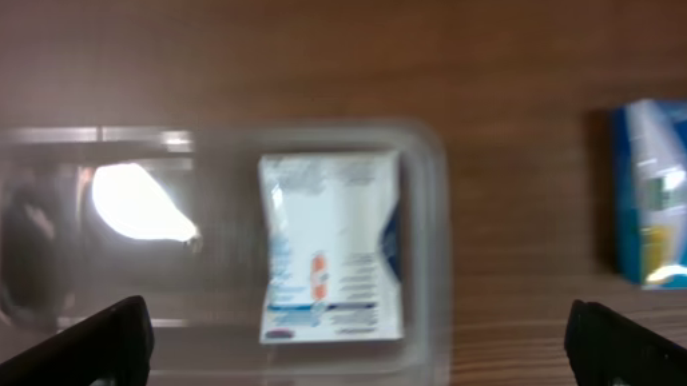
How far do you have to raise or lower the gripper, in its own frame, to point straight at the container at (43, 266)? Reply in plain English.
Shift 12.3 centimeters down.
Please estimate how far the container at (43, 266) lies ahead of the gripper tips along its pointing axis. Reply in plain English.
Looks like 17.1 centimeters.
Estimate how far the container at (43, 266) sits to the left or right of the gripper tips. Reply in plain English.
23.2 centimeters left, roughly.
